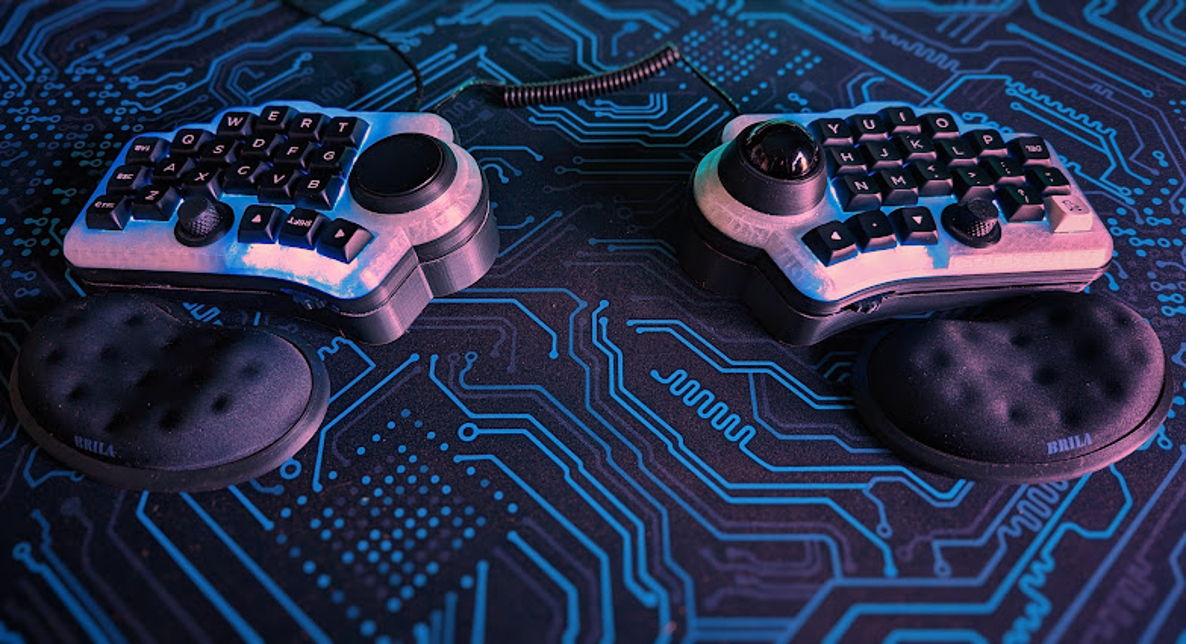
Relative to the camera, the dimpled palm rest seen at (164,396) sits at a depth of 32.5 cm.
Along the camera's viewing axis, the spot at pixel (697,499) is 33.0 cm out.
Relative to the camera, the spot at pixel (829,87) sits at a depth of 45.6 cm.
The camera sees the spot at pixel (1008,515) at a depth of 32.4 cm.
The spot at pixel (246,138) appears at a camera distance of 38.1 cm.
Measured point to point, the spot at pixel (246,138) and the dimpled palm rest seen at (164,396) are 12.4 cm apart.
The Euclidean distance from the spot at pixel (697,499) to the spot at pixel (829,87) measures 24.7 cm.
